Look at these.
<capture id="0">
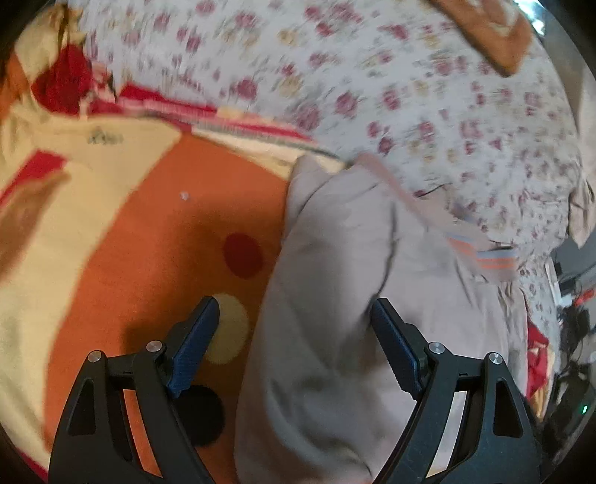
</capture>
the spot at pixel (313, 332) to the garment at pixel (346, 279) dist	32 millimetres.
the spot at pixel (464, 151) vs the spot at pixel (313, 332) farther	The spot at pixel (464, 151).
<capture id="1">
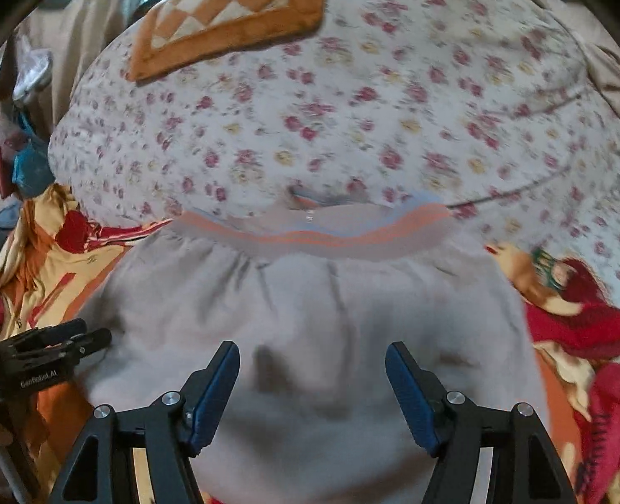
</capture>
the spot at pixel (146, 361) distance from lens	173 millimetres.
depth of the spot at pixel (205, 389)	74 millimetres.
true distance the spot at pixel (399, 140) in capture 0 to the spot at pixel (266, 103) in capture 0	166 millimetres.
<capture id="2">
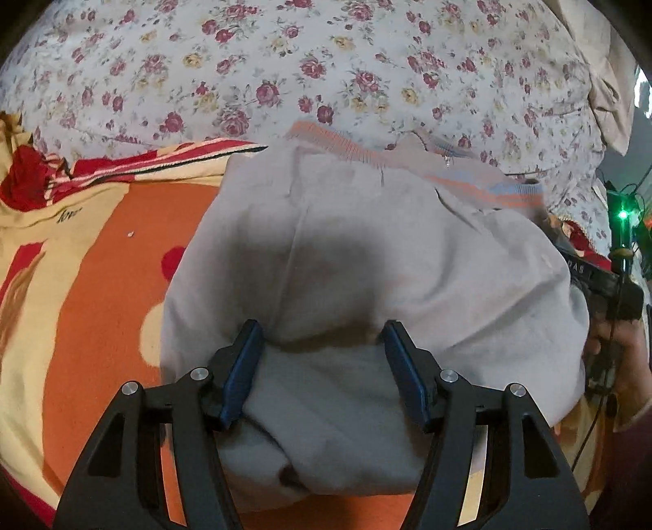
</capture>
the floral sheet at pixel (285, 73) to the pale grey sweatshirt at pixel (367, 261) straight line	232 millimetres.
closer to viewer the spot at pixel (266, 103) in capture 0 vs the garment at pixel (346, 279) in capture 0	The garment at pixel (346, 279) in capture 0.
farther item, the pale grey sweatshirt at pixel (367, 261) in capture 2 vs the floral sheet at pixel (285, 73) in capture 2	The floral sheet.
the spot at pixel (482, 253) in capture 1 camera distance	192 millimetres.
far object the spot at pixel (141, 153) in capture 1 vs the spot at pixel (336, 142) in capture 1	The spot at pixel (141, 153) in capture 1.
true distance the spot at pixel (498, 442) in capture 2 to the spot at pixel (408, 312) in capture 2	81 millimetres.
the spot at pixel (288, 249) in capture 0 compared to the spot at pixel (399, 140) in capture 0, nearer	The spot at pixel (288, 249) in capture 0.
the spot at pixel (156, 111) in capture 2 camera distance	200 millimetres.
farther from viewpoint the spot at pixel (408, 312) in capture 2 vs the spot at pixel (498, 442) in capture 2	The spot at pixel (408, 312) in capture 2.
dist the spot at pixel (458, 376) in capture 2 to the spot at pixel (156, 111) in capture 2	346 millimetres.
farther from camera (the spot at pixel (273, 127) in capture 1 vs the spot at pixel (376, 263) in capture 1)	The spot at pixel (273, 127) in capture 1.
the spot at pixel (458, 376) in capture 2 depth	72 millimetres.
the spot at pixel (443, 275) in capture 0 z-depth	151 millimetres.
